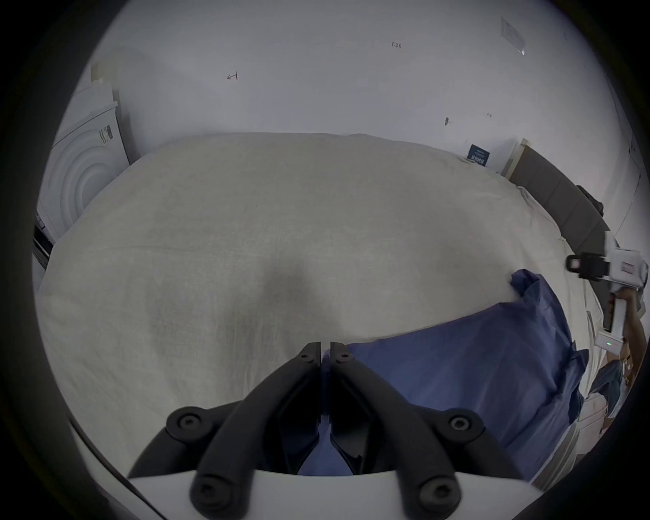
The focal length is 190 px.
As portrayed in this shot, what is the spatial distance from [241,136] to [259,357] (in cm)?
75.3

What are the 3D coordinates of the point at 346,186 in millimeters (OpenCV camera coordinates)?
(40, -145, 358)

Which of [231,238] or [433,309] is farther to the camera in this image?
[231,238]

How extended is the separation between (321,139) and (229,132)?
42.9cm

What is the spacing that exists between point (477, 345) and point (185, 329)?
33.9 cm

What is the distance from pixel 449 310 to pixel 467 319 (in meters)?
0.030

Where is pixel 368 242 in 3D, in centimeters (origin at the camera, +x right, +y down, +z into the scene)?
(6.0, -2.5, 26.3)

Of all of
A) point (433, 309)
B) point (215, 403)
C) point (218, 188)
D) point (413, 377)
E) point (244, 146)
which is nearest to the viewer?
point (215, 403)

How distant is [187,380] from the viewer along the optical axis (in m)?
0.127

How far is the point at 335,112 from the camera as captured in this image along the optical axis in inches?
25.46

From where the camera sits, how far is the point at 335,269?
228 mm

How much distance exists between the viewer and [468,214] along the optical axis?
0.368m

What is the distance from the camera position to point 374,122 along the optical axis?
26.81 inches

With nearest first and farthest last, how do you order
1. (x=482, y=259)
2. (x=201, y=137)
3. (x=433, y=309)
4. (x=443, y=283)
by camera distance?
1. (x=433, y=309)
2. (x=443, y=283)
3. (x=482, y=259)
4. (x=201, y=137)

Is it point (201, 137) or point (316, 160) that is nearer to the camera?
point (316, 160)

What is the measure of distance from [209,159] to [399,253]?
52.6 cm

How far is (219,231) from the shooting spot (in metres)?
0.246

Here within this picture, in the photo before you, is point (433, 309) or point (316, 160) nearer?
point (433, 309)

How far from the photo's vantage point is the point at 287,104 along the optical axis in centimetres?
60.6

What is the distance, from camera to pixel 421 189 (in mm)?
401

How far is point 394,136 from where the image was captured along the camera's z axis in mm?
732

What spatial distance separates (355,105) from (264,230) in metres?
0.739

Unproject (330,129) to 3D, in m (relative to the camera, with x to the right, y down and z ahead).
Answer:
(0.020, -0.568, 0.705)
